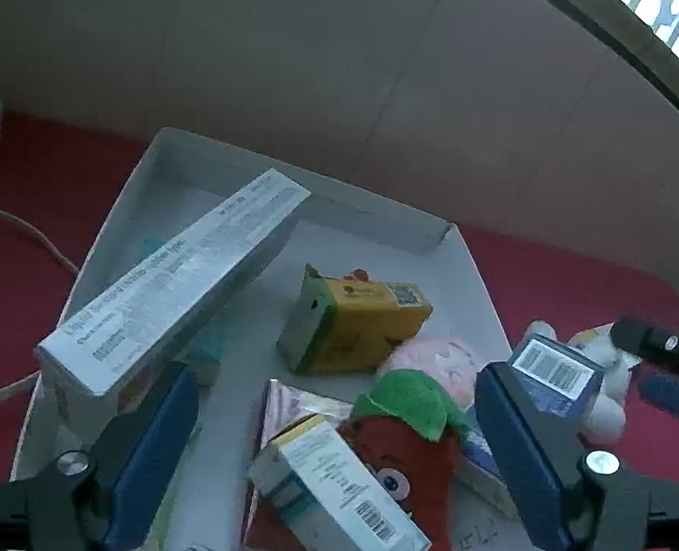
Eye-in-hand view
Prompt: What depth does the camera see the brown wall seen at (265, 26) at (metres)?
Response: 0.312 m

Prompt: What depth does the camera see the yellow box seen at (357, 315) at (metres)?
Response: 0.237 m

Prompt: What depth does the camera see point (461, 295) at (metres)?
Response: 0.354 m

